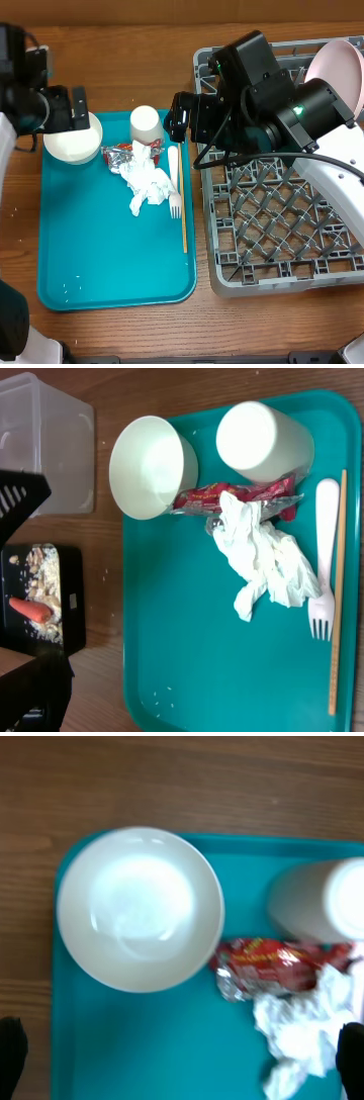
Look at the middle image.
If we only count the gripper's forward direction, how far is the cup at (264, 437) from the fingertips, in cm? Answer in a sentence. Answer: The forward offset of the cup at (264, 437) from the gripper's fingertips along the tool axis is 20.9 cm.
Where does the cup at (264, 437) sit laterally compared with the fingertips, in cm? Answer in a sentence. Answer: The lateral shift required before the jaws line up with the cup at (264, 437) is 3.2 cm right.
